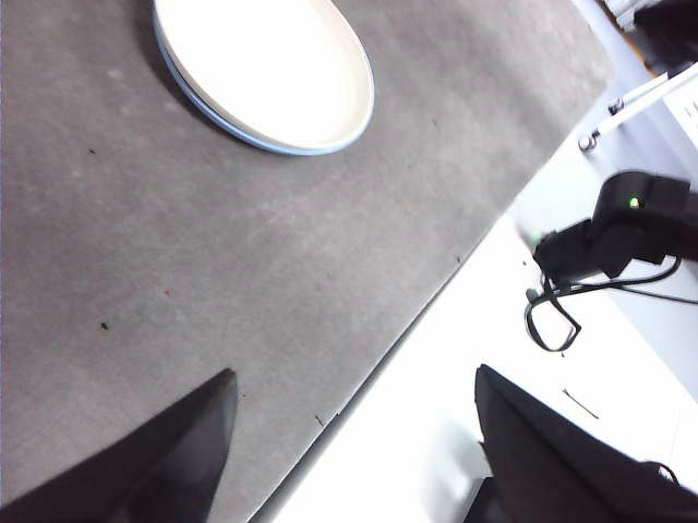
the green led at (x=634, y=203) depth from viewpoint: 44.3 cm
the spot at pixel (x=105, y=479) camera depth: 7.5 cm
depth to the spot at pixel (x=600, y=337): 57.8 cm
3D dist the green led at (x=634, y=203) to the spot at pixel (x=498, y=63): 30.9 cm
less depth (the spot at pixel (x=498, y=63) vs the spot at pixel (x=214, y=149)): The spot at pixel (x=214, y=149)
distant one of the spot at pixel (x=68, y=175), the spot at pixel (x=526, y=77): The spot at pixel (x=526, y=77)
